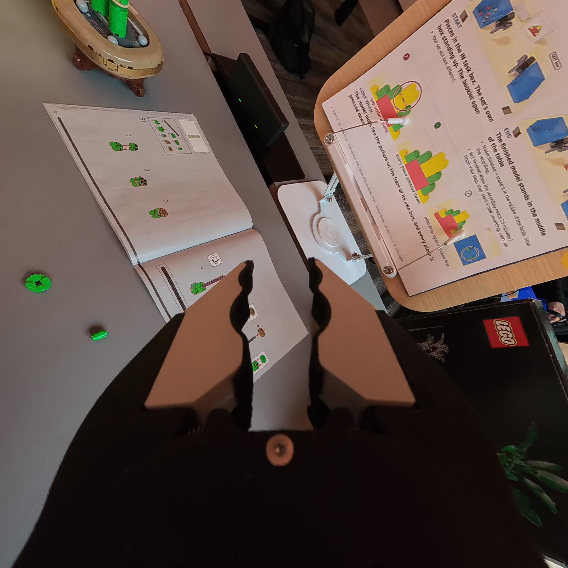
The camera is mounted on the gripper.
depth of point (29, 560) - 40 mm
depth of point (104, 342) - 233 mm
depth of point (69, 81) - 275 mm
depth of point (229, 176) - 376 mm
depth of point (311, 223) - 461 mm
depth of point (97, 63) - 268 mm
